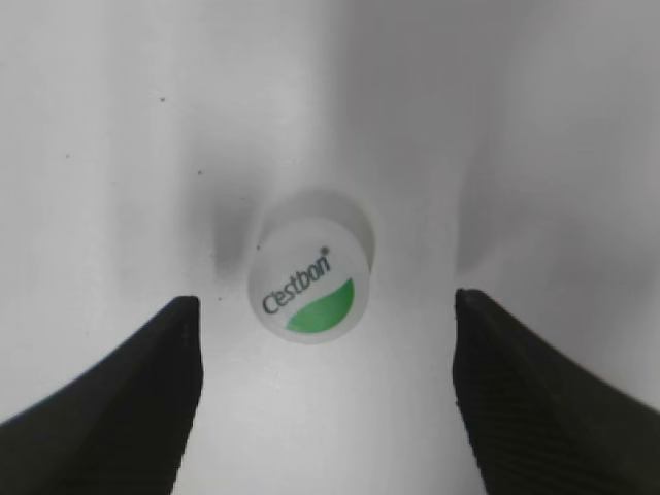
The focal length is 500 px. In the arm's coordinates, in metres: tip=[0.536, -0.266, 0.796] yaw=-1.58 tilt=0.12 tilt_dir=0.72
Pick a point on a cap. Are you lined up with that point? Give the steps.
Cap: pixel (310, 279)
Going straight down, the gripper lands at: (327, 333)
Offset right in the image ≈ -0.004 m
Offset up in the image ≈ 0.013 m
Image right, in the arm's axes = (cos(yaw), sin(yaw)) = (cos(-1.58), sin(-1.58)) = (-0.009, -1.000)
Image up, in the arm's axes = (-sin(yaw), cos(yaw)) = (1.000, -0.009)
Move = offset right × image right + offset up × image up = -0.004 × (-0.009, -1.000) + 0.013 × (1.000, -0.009) = (0.013, 0.004) m
New position = tip + move = (0.536, -0.266) + (0.013, 0.004) = (0.549, -0.262) m
Length of the move = √(0.013² + 0.004²) = 0.014 m
Lined up (within 0.02 m)? 0.014 < 0.02, so yes
